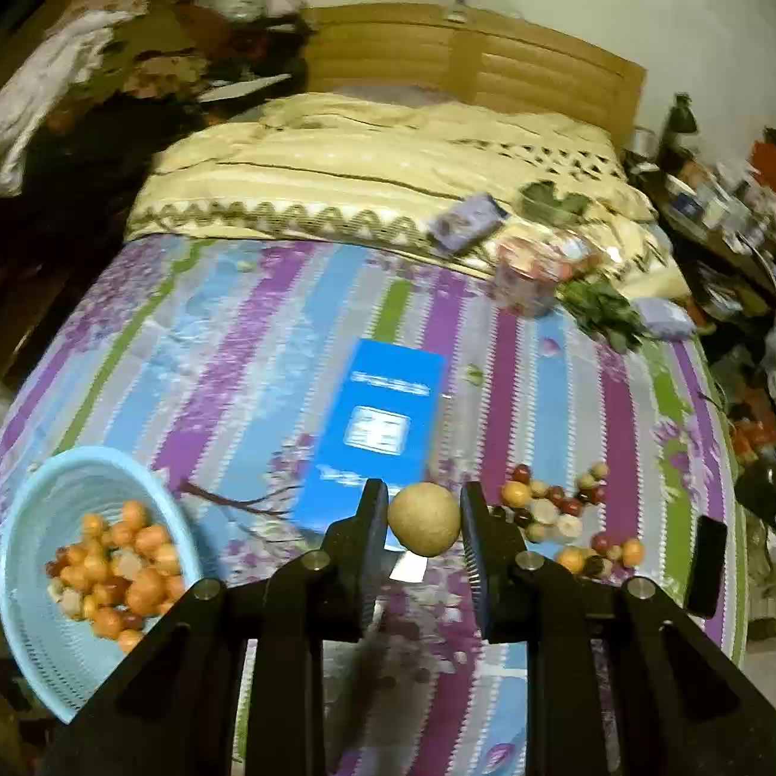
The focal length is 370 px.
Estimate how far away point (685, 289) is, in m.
0.703
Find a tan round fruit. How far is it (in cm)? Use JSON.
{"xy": [423, 517], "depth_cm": 10.9}
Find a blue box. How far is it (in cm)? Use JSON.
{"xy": [379, 431], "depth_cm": 27.3}
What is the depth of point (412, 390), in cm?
29.8
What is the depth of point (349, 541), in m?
0.085
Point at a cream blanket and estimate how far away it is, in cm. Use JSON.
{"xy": [368, 161], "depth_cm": 75.9}
